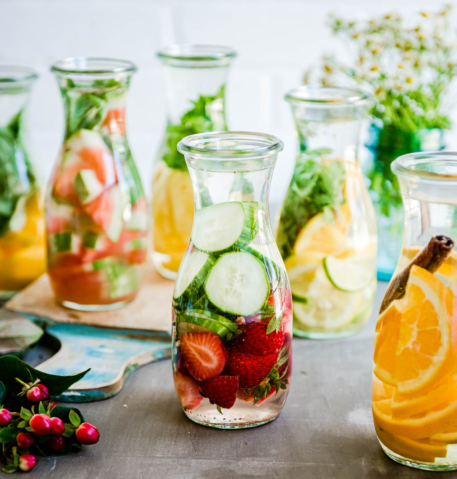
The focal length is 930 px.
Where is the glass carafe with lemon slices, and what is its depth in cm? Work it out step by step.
Location: (328, 217)
Edge pixels: (326, 88), (329, 336)
Apparent span = √((329 - 326)² + (336 - 88)²) = 248 px
Actual span ≈ 18.5 cm
Distance from the camera = focal length · actual span / apparent span = 930 · 18.5 / 248 = 69.4 cm
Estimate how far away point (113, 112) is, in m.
0.712
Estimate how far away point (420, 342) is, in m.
0.534
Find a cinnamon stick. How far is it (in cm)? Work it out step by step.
Location: (423, 261)
Edge pixels: (379, 310), (449, 237)
Apparent span = √((449 - 379)² + (310 - 237)²) = 101 px
Actual span ≈ 5.8 cm
Distance from the camera = focal length · actual span / apparent span = 930 · 5.8 / 101 = 53.4 cm
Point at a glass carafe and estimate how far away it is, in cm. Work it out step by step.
Location: (232, 287)
Edge pixels: (230, 131), (232, 426)
Apparent span = √((232 - 230)² + (426 - 131)²) = 295 px
Actual span ≈ 18.1 cm
Distance from the camera = focal length · actual span / apparent span = 930 · 18.1 / 295 = 57.1 cm
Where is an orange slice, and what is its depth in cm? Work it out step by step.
Location: (414, 334)
Edge pixels: (401, 393), (430, 273)
Apparent span = √((430 - 401)² + (393 - 273)²) = 123 px
Actual span ≈ 7.1 cm
Distance from the camera = focal length · actual span / apparent span = 930 · 7.1 / 123 = 53.7 cm
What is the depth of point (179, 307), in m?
0.583
